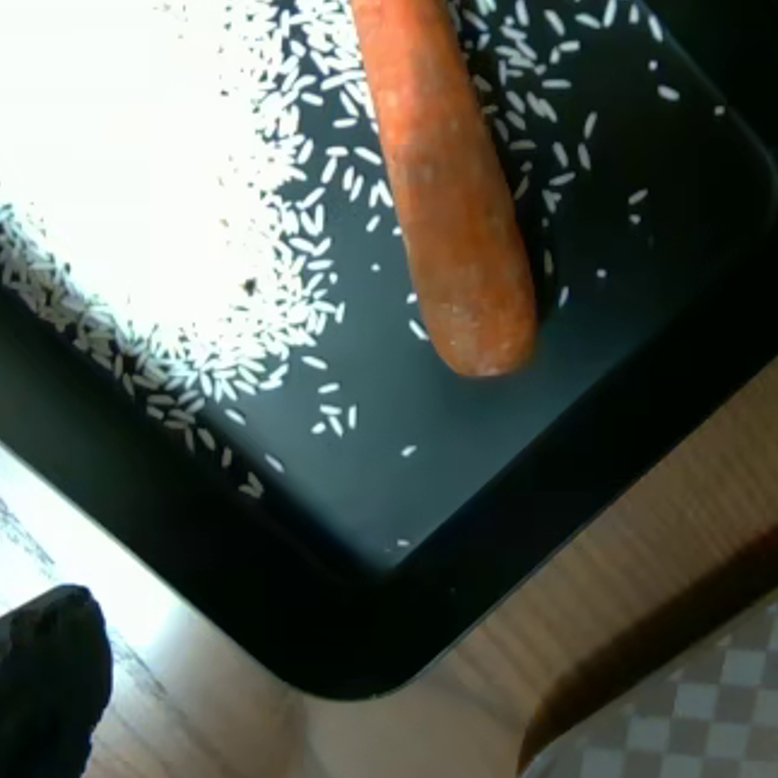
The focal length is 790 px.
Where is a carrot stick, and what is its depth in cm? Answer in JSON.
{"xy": [470, 273], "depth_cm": 18.2}
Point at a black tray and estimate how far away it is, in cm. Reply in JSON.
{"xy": [295, 564], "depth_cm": 21.6}
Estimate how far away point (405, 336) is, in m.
0.21
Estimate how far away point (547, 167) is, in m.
0.20
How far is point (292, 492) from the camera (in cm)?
21.6
